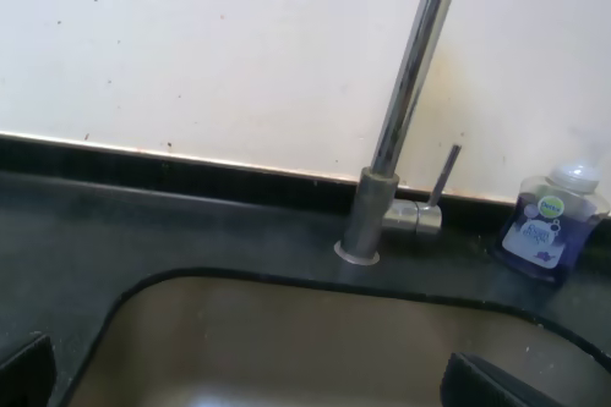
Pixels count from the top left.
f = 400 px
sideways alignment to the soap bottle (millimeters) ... right by 267
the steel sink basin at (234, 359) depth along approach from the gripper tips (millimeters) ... 111
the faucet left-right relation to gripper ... right
